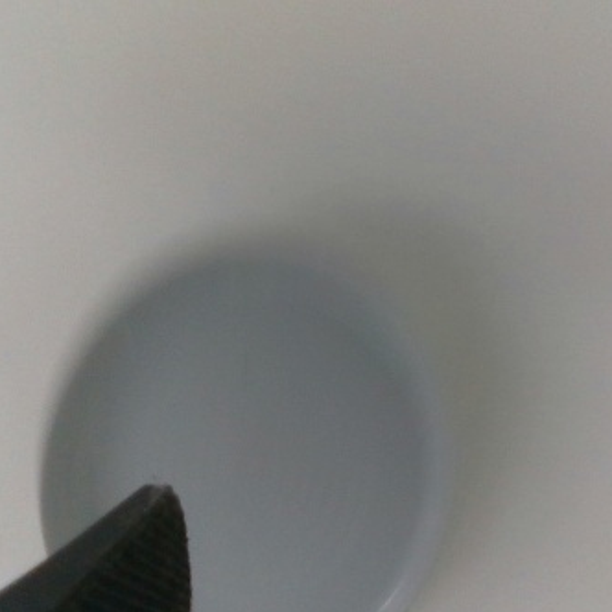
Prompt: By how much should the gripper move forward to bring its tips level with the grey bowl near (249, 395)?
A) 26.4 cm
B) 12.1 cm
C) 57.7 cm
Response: A

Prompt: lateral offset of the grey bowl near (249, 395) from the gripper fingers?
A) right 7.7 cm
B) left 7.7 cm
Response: B

